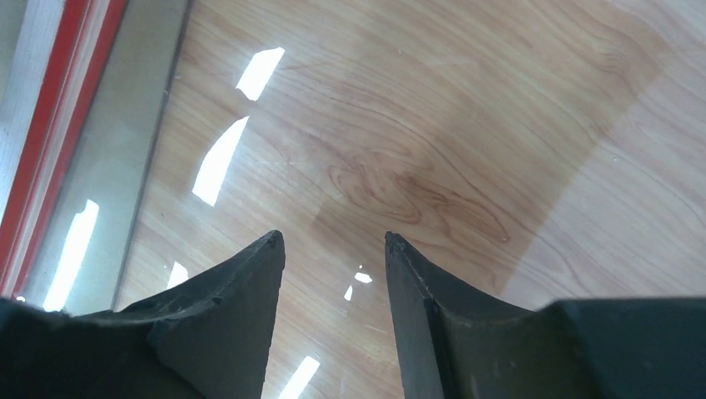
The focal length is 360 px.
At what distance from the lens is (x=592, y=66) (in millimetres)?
128

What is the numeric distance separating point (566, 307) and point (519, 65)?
125mm

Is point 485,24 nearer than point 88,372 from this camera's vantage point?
No

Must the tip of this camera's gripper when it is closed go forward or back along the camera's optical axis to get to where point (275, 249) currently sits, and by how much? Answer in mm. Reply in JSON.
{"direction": "back", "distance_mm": 22}

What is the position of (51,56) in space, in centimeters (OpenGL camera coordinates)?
(-12.2, 5.8, -14.5)

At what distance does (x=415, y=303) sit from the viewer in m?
0.085

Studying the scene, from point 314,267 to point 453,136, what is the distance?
0.291 ft

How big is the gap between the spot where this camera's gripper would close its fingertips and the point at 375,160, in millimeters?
38

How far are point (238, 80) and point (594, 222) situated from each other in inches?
6.37

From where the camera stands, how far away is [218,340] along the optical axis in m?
0.075

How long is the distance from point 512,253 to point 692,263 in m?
0.064

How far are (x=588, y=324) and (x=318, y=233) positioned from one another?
14.3 cm

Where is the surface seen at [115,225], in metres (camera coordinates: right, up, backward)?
(-0.129, -0.016, -0.195)

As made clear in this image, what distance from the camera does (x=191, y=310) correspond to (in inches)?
2.73

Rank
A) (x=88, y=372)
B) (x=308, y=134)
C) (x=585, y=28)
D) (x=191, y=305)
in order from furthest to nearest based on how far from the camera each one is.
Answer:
(x=308, y=134) → (x=585, y=28) → (x=191, y=305) → (x=88, y=372)

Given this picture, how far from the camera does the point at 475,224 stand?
0.151 metres

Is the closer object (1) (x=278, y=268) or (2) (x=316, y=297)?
(1) (x=278, y=268)

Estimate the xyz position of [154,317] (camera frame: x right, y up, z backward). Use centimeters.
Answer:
(-3.3, -2.0, -6.1)

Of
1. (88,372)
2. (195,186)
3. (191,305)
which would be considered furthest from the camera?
(195,186)

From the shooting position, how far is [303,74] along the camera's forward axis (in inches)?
6.06

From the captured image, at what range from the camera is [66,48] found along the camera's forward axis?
0.148 metres

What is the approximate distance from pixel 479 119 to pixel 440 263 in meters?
0.064

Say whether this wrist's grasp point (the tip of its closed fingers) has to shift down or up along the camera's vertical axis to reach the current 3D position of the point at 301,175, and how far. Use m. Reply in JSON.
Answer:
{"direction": "up", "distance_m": 0.028}

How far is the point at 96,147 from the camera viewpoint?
0.179m

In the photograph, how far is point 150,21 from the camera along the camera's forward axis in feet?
0.530

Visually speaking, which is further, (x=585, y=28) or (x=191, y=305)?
(x=585, y=28)

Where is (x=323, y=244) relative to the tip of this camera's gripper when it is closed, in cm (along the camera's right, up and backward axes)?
(-0.6, -0.5, -2.2)
